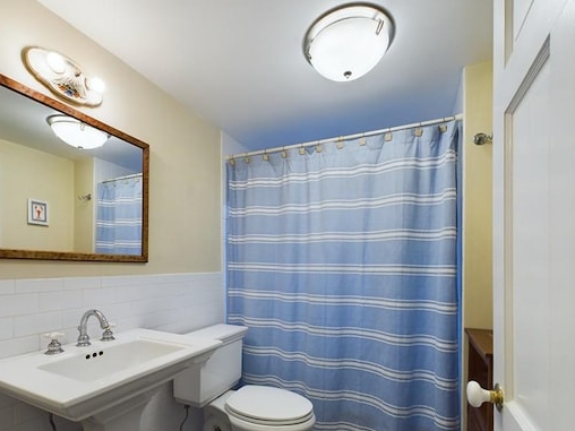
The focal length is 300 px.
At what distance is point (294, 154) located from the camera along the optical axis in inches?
81.1

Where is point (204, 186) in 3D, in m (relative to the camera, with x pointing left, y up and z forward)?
(0.57, 0.19, 2.07)

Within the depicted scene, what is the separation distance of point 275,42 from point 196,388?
176 centimetres

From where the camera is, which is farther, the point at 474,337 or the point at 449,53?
the point at 449,53

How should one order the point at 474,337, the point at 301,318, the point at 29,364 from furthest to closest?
the point at 301,318
the point at 474,337
the point at 29,364

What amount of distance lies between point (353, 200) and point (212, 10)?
3.87 ft

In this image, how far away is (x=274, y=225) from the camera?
208 centimetres

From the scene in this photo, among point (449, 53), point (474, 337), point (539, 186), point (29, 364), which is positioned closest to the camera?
point (539, 186)

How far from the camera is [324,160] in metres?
1.97

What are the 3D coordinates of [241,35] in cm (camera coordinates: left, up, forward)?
(21, 79, 138)

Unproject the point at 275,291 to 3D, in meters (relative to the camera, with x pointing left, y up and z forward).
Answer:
(0.08, -0.52, 2.01)

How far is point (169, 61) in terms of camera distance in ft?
5.07

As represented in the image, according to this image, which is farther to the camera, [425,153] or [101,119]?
[425,153]

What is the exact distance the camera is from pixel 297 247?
1.99 meters

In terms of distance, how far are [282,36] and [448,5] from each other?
66 cm

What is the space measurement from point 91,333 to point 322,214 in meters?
1.37

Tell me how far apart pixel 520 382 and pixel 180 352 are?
1.04 m

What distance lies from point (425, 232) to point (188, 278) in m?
1.42

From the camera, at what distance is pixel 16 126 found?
1113 mm

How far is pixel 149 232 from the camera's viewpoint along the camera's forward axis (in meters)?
1.62

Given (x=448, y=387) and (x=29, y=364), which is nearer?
(x=29, y=364)

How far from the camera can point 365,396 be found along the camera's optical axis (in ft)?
5.63

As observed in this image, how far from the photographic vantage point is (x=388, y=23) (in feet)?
4.32
